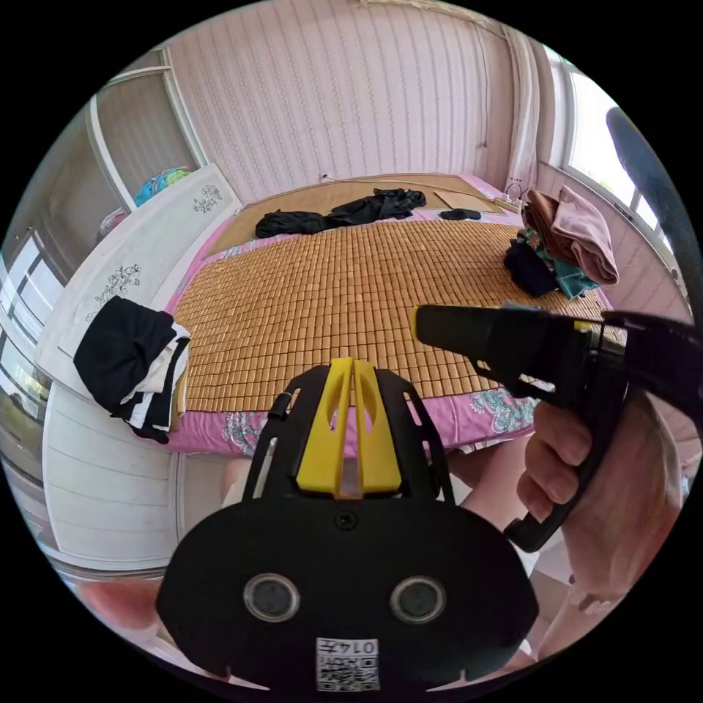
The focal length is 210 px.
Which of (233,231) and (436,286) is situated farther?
(233,231)

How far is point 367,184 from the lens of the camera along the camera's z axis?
1334 mm

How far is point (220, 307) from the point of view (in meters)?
0.797

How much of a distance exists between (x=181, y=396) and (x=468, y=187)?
2.220m

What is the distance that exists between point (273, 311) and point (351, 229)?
1.953 feet

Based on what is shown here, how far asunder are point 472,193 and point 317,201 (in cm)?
116.0

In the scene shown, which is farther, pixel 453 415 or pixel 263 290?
pixel 263 290

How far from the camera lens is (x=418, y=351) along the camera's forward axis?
535 mm

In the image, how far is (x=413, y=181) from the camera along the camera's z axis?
50.37 inches

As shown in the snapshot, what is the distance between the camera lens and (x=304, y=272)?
2.608 feet

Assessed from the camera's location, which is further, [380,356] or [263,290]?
[263,290]

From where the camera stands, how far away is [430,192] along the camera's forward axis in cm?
110.4

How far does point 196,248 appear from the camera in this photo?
1.201 m

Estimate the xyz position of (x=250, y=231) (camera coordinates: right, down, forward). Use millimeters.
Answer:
(-738, -889, 1186)

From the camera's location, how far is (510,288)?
602 mm

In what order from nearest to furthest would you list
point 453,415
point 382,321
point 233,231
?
point 453,415, point 382,321, point 233,231

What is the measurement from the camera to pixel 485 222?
838mm

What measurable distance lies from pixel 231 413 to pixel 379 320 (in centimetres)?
52.9

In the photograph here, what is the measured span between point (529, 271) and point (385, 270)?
0.541 meters

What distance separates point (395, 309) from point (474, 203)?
1117 mm

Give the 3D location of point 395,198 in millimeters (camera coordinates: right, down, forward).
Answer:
(235, -937, 991)

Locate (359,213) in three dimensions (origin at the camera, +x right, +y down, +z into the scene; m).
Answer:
(0.021, -0.768, 0.941)

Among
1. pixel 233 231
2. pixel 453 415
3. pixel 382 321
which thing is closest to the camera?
pixel 453 415
